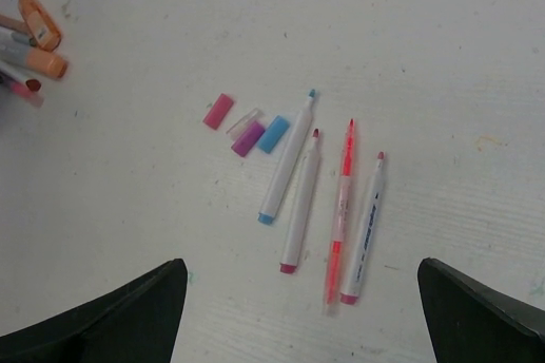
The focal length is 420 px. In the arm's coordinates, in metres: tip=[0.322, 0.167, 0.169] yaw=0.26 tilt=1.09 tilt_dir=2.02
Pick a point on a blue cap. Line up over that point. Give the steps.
Blue cap: pixel (279, 126)
Spot straight below the gripper: (379, 261)
Gap right in the picture: about -0.076 m
Gap up in the picture: about 0.107 m
Picture right, in the arm's axes = (cos(yaw), sin(yaw)) = (cos(0.26), sin(0.26)) = (0.966, 0.257)
Picture up, in the arm's axes = (-sin(yaw), cos(yaw)) = (-0.257, 0.966)
Move = gap right * picture right + gap up * picture up = -0.076 * (0.966, 0.257) + 0.107 * (-0.257, 0.966) = (-0.101, 0.084) m
Goal = tip + move = (0.322, 0.167) + (-0.101, 0.084) = (0.221, 0.251) m
Length of the move = sqrt((-0.101)^2 + 0.084^2) = 0.131 m
Lined up before the move (within 0.02 m)? 0.131 >= 0.02, so no
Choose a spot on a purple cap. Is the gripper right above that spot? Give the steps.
Purple cap: pixel (249, 138)
Spot straight below the gripper: (379, 261)
Gap right in the picture: about -0.102 m
Gap up in the picture: about 0.100 m
Picture right, in the arm's axes = (cos(yaw), sin(yaw)) = (cos(0.26), sin(0.26)) = (0.966, 0.257)
Picture up, in the arm's axes = (-sin(yaw), cos(yaw)) = (-0.257, 0.966)
Move = gap right * picture right + gap up * picture up = -0.102 * (0.966, 0.257) + 0.100 * (-0.257, 0.966) = (-0.124, 0.070) m
Goal = tip + move = (0.322, 0.167) + (-0.124, 0.070) = (0.198, 0.237) m
Length of the move = sqrt((-0.124)^2 + 0.070^2) = 0.142 m
Lined up (within 0.02 m)? 0.142 >= 0.02, so no
